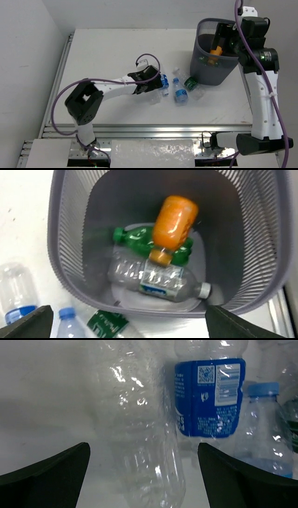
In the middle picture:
How far ahead of your fingertips is the green bottle near (142, 237), counting only the way the gripper faces (centimetres)? Digits only.
Answer:
30.3
Is the green-labelled bottle near (119, 337) at a distance of less than 64 centimeters from the tips of the gripper fingers? (yes/no)
Answer:
yes
How far apart are the fingertips and the orange bottle near (175, 223) (centimetres)? Digits only.
Answer:
32.0
Looking at the gripper, is the green bottle near (142, 237) off to its left or its right?
Answer:
right
